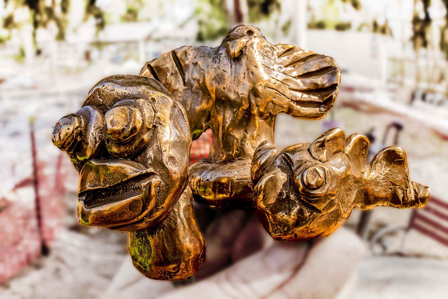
Operator: Okay, and how long is the blurred pole near (36, 188)? Measure in feet.
Robot: 3.8
